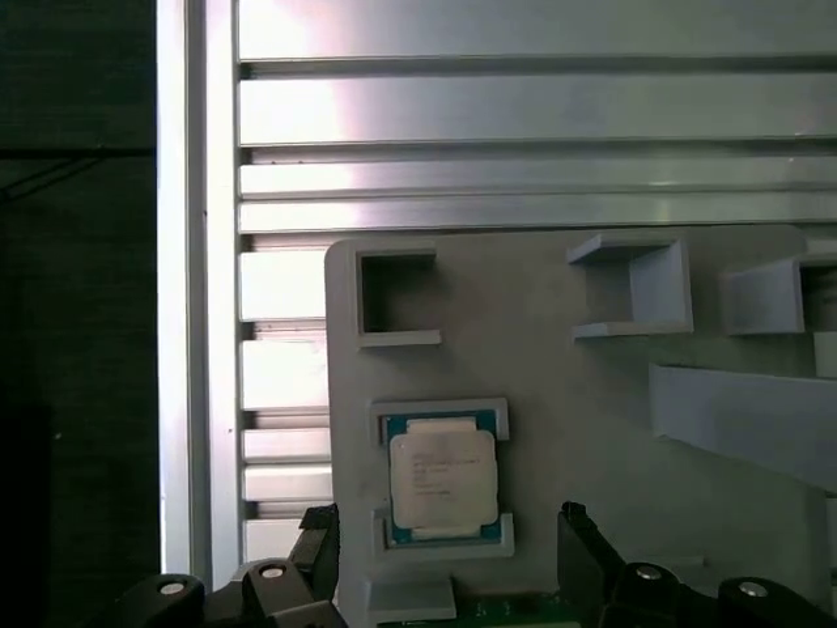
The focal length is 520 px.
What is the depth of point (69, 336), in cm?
106.4
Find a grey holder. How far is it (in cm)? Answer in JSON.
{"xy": [637, 271], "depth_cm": 22.1}
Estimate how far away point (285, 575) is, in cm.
10.9
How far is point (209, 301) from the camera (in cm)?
23.3
